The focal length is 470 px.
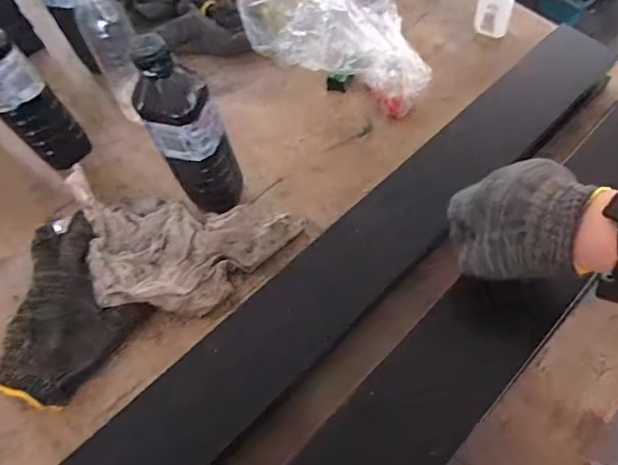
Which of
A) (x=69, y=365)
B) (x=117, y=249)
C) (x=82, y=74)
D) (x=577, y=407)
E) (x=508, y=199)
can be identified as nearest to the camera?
(x=508, y=199)

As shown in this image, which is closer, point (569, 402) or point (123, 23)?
point (569, 402)

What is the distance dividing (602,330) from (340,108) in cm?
42.5

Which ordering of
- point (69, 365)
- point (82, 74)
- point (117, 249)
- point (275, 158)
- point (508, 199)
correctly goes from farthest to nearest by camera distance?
point (82, 74), point (275, 158), point (117, 249), point (69, 365), point (508, 199)

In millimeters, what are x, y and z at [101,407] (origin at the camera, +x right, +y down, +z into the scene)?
(-195, 172, 482)

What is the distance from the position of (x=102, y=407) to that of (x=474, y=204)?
1.313 ft

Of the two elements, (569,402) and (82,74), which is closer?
(569,402)

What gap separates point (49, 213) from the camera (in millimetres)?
618

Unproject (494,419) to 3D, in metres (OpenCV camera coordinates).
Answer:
(0.179, 0.180, 0.412)

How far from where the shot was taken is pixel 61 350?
1.640ft

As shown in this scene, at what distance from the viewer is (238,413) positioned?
1.394ft

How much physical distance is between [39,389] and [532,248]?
45.9cm

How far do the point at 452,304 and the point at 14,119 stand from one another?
0.509 metres

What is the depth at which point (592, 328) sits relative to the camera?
459 millimetres

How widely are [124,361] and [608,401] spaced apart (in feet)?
1.588

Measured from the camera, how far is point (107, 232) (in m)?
0.551

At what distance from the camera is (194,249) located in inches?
21.03

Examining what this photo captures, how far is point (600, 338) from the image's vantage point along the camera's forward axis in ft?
1.468

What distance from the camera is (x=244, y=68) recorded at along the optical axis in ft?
2.312

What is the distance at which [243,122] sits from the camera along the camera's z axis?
65.9cm

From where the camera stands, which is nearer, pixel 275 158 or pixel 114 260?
pixel 114 260

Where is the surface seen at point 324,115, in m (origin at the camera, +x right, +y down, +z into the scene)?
(0.027, -0.153, 0.644)

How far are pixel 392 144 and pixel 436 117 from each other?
0.239 feet
